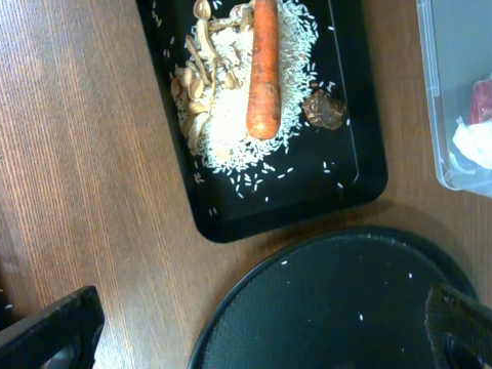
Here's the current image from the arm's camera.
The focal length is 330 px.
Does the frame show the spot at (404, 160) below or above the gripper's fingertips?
In the frame, the spot at (404, 160) is above the gripper's fingertips.
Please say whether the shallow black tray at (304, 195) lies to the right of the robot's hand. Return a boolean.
True
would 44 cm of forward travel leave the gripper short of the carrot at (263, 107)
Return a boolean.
False
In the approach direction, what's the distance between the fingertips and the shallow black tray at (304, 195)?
About 23.3 cm along the axis.
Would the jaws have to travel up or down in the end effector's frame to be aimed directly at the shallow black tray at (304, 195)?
Move the gripper down.
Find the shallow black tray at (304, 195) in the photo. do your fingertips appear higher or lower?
In the photo, the fingertips appear lower than the shallow black tray at (304, 195).
